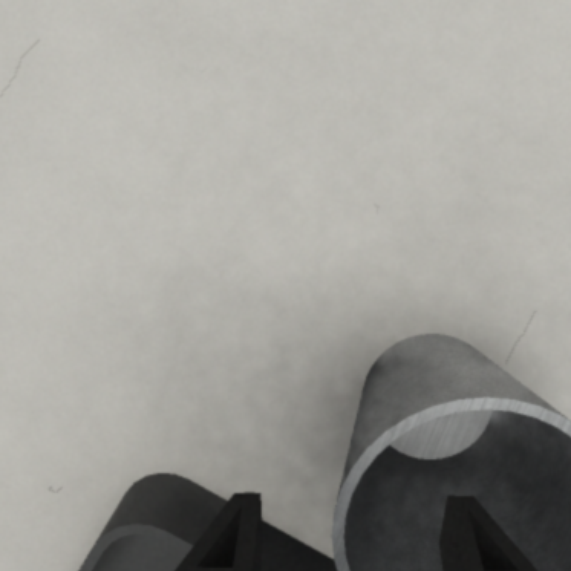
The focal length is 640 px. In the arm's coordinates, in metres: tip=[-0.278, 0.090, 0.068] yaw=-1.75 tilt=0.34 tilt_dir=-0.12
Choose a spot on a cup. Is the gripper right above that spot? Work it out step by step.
Cup: at (479, 460)
Going straight down, the gripper lands at: (342, 299)
Error right in the picture ≈ 0.051 m
Error up in the picture ≈ -0.055 m
Picture right, in the arm's axes = (cos(yaw), sin(yaw)) = (cos(-1.75), sin(-1.75)) = (-0.178, -0.984)
Picture up, in the arm's axes = (-sin(yaw), cos(yaw)) = (0.984, -0.178)
Move = error right * picture right + error up * picture up = 0.051 * (-0.178, -0.984) + (-0.055) * (0.984, -0.178) = (-0.063, -0.040) m
Target = tip + move = (-0.278, 0.090) + (-0.063, -0.040) = (-0.341, 0.050) m
Distance to move = sqrt((-0.063)^2 + (-0.040)^2) = 0.075 m
Lined up (within 0.02 m)? 0.075 >= 0.02, so no
